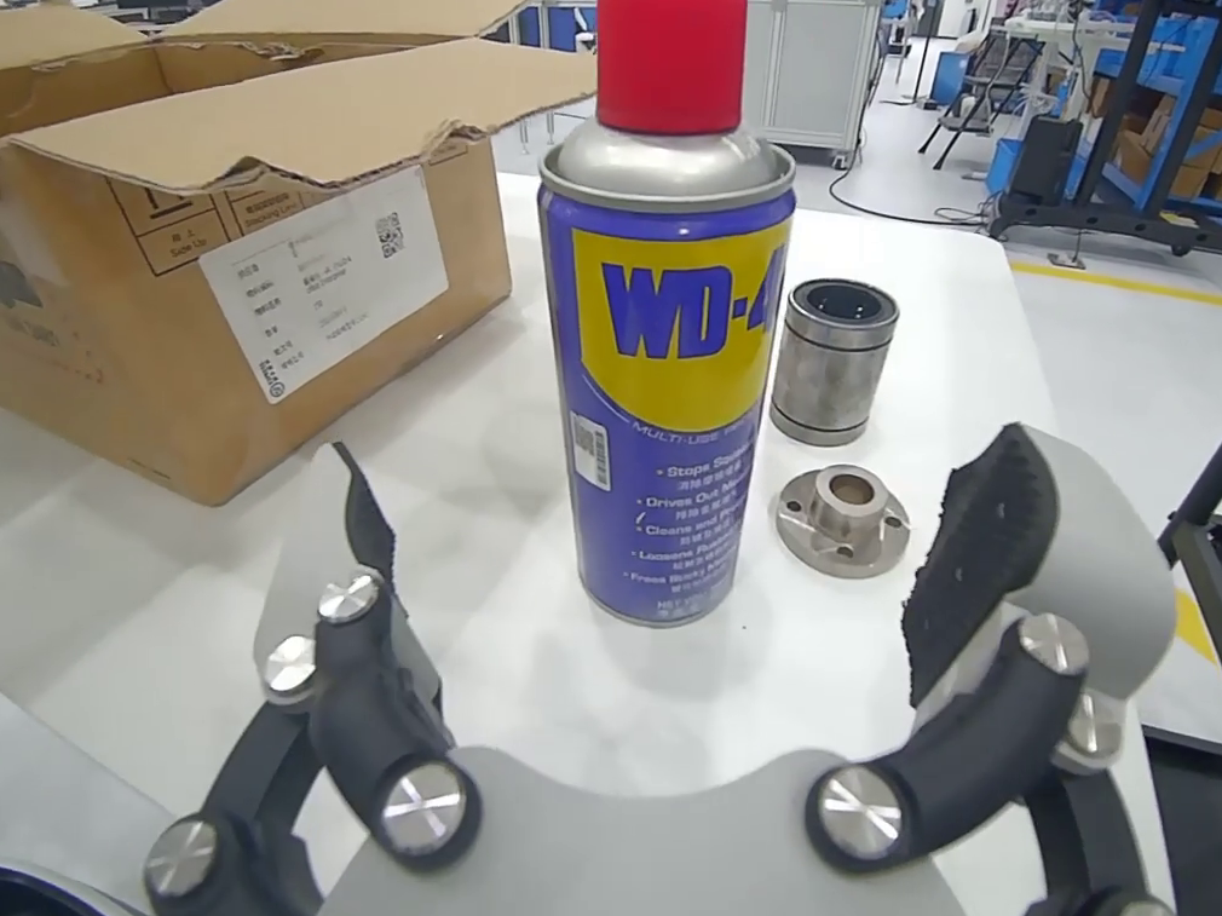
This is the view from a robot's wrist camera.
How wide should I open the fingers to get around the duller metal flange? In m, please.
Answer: ~0.046 metres
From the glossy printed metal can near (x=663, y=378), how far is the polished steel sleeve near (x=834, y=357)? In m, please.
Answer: ~0.144 metres
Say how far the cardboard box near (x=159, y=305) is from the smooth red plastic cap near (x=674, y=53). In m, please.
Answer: ~0.219 metres
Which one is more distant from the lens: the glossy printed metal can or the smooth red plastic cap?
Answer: The glossy printed metal can
